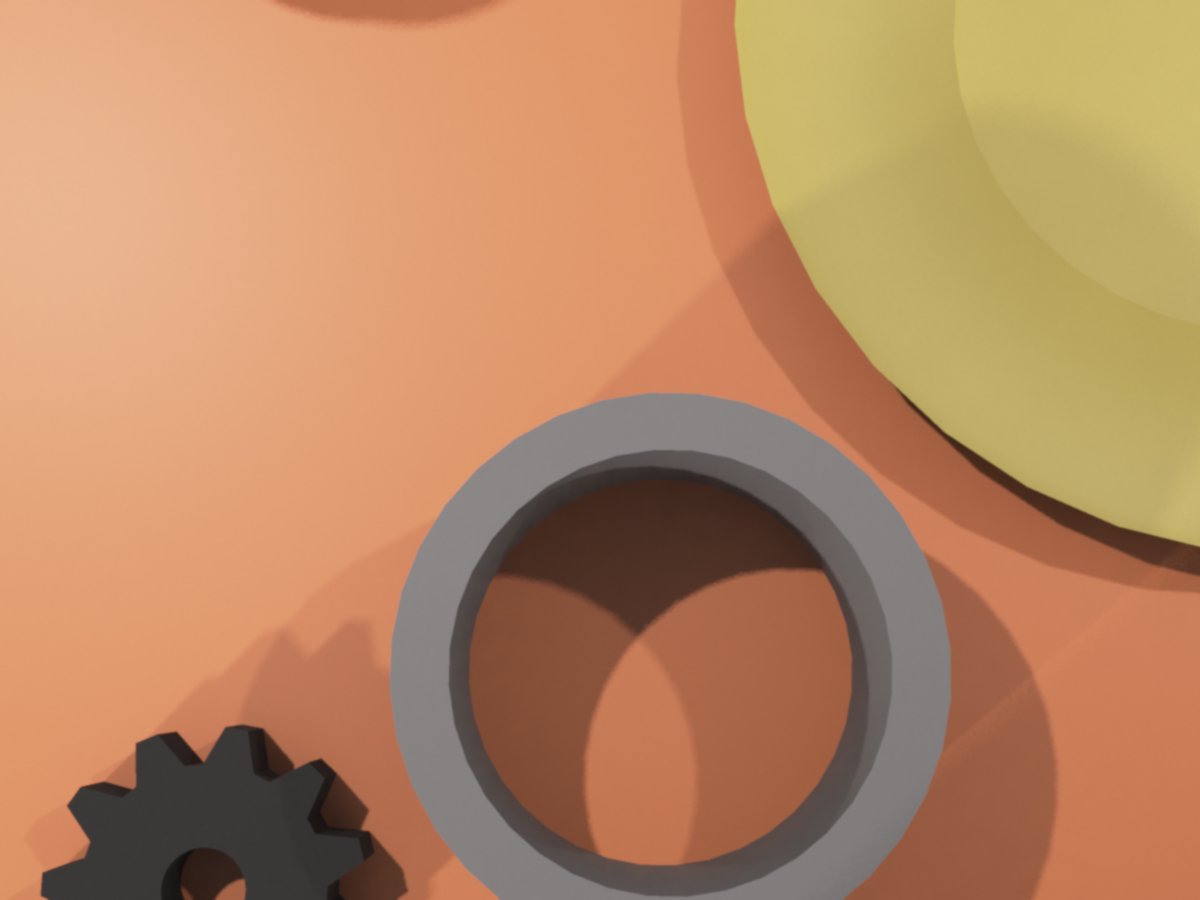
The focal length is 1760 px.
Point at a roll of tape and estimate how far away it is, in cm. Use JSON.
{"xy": [777, 483], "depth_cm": 31.0}
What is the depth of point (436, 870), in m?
0.343
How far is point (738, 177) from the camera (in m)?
0.360
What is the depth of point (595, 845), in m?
0.344
